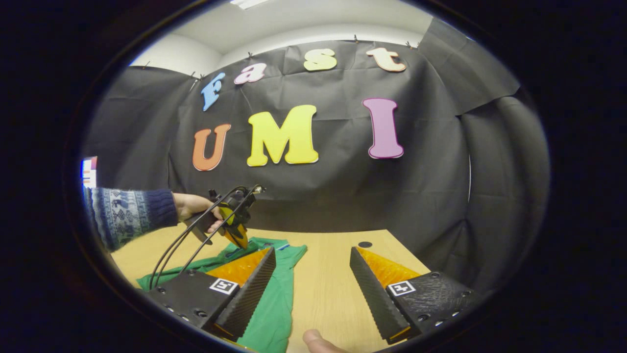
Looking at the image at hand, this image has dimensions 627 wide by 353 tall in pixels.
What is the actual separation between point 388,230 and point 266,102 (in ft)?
3.108

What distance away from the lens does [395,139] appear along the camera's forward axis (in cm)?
57.9

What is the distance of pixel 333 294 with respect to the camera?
0.260 meters

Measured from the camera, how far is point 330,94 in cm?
65.1

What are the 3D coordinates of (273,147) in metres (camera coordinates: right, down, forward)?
(-0.190, -0.173, 0.694)

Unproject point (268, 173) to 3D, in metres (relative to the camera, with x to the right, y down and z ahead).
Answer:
(-0.209, -0.034, 0.693)

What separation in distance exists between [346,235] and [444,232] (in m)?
0.490

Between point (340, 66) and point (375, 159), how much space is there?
61.9 cm

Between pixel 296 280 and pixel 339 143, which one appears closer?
pixel 296 280

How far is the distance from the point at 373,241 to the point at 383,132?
508mm

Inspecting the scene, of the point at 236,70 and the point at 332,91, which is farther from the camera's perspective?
the point at 236,70

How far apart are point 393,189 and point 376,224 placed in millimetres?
202

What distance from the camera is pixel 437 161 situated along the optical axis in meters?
0.536

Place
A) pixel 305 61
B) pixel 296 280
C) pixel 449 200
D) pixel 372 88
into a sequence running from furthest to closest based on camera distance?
pixel 305 61 > pixel 372 88 > pixel 449 200 > pixel 296 280

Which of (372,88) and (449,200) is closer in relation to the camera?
(449,200)

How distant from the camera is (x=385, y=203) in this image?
0.637 meters

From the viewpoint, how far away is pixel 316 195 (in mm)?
667

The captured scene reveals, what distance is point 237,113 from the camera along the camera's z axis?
0.743 meters

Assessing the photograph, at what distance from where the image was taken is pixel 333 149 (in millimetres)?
643

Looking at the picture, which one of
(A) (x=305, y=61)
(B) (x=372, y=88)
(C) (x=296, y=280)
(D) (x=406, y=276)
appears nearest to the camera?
(D) (x=406, y=276)

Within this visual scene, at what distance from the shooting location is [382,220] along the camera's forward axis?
664mm

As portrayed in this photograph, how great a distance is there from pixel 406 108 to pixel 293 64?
2.267 feet

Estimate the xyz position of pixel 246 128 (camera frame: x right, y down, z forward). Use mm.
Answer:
(-359, -306, 729)
